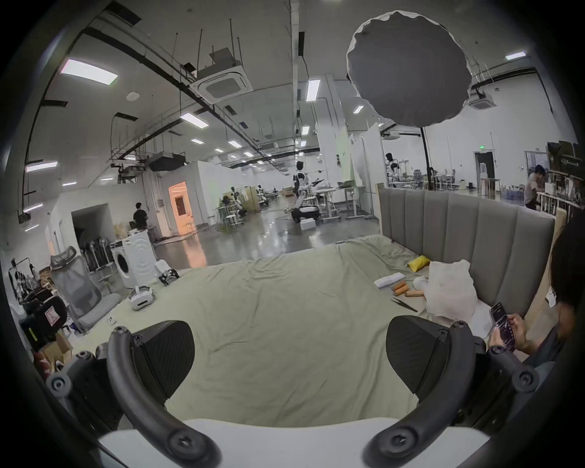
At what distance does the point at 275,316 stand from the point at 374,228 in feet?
9.013

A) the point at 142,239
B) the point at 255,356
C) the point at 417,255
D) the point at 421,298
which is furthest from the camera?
the point at 142,239

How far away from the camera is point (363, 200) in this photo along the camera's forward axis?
392.2 centimetres

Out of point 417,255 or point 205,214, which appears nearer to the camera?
point 417,255

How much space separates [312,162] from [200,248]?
5.715 m

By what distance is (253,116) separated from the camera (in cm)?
666.4

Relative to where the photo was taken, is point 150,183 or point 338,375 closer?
point 338,375

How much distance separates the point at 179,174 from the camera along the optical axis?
6315 millimetres

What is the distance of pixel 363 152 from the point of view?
3202 mm

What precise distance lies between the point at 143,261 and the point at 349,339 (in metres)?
3.105

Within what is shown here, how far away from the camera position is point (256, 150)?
282.36 inches

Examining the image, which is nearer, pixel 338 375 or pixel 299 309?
pixel 338 375

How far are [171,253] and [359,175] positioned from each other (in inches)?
209.07

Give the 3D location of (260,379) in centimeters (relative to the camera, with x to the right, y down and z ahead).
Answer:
(-8.9, 39.7, 35.9)

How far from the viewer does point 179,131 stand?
5.647 meters

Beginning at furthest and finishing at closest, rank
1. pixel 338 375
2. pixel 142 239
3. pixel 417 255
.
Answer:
pixel 142 239 > pixel 417 255 > pixel 338 375

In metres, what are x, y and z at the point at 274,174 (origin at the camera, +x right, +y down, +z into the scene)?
(-0.781, -2.640, 7.345)

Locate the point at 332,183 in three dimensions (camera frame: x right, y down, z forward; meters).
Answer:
(1.374, -1.767, 5.750)

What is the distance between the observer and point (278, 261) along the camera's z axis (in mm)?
1129

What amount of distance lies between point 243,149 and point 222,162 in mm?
1152

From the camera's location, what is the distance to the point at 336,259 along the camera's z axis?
0.989m

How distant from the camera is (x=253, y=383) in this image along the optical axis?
34.8cm

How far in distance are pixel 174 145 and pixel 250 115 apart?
12.211 ft
